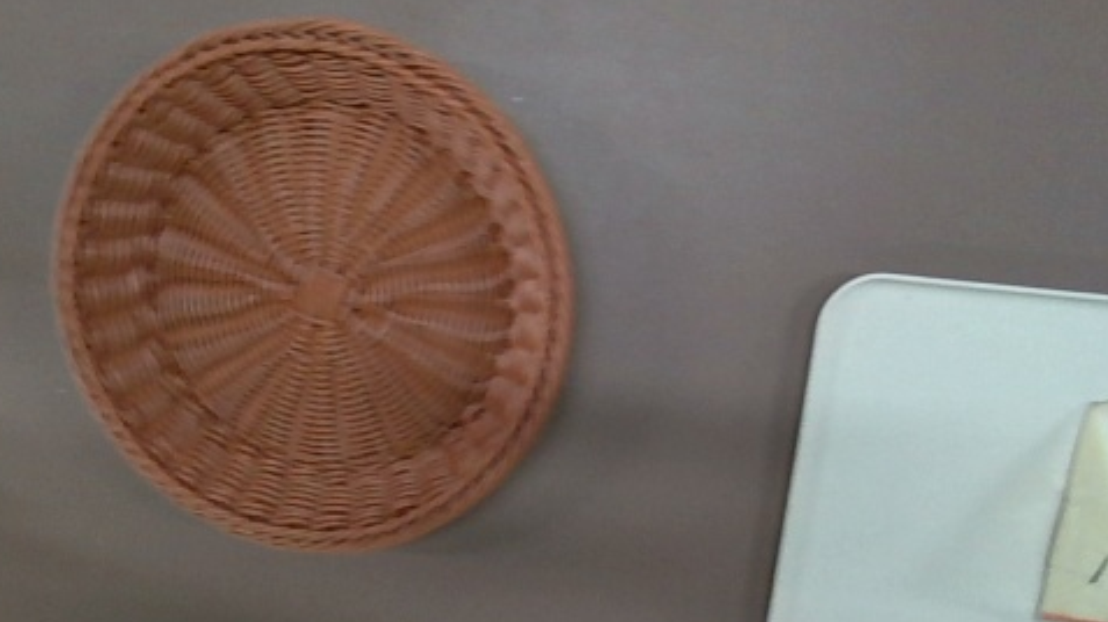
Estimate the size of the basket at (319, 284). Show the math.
Actual size ≈ 28.9 cm
Edges: (314, 22), (314, 548)
Apparent size = 548 − 22 = 526 px
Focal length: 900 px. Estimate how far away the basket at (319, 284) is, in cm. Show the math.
Depth = focal length × actual size ÷ apparent size = 900 × 28.9 ÷ 526 = 49.4 cm
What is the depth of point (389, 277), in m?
0.533
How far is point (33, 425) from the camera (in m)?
0.587
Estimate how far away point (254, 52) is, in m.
0.468
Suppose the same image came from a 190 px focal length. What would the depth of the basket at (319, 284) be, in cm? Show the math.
Depth = focal length × actual size ÷ apparent size = 190 × 28.9 ÷ 526 = 10.4 cm
